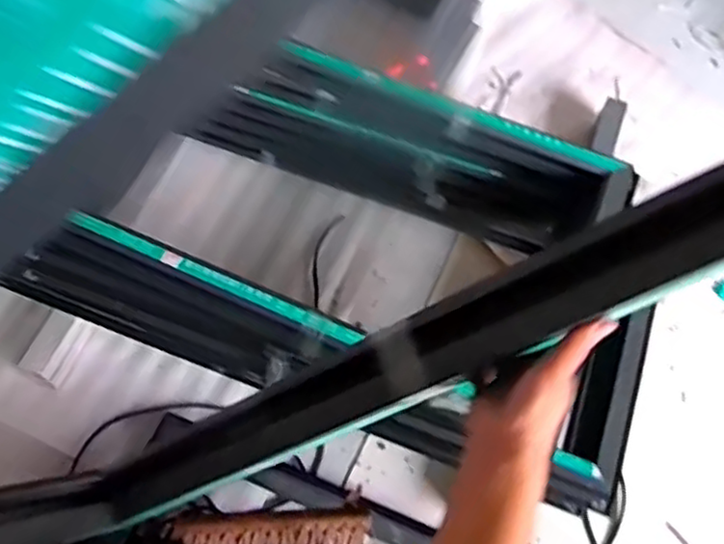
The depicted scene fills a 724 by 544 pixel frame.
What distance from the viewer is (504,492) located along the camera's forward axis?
49.8 cm

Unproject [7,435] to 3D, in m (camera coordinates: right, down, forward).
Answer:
(-0.752, 0.346, 1.484)

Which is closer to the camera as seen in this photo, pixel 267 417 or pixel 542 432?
pixel 542 432

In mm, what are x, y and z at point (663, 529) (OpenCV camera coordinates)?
(635, 540, 1491)

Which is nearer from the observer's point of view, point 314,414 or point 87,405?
point 314,414

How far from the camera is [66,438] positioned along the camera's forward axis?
4.984 feet

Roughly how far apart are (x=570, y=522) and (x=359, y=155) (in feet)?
2.94

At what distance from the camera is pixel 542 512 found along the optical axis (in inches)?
58.33

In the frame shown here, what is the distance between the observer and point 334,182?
162.9 cm

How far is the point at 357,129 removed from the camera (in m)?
1.46

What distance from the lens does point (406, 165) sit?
1.49 metres

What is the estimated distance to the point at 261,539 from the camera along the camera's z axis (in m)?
1.17

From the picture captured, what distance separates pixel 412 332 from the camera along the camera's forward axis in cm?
59.8

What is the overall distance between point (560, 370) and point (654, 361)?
4.258 feet

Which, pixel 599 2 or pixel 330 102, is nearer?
pixel 330 102

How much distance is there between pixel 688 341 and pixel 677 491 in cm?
37.4

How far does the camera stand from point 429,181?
1510 mm

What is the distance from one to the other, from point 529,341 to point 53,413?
4.221ft

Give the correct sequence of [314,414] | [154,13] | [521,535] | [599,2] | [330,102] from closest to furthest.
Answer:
[154,13], [521,535], [314,414], [330,102], [599,2]

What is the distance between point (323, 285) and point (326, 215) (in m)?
0.19

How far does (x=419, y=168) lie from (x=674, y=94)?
1004 millimetres

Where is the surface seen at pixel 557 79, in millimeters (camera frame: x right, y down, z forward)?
(602, -593, 2144)

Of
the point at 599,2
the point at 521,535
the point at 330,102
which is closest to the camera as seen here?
the point at 521,535
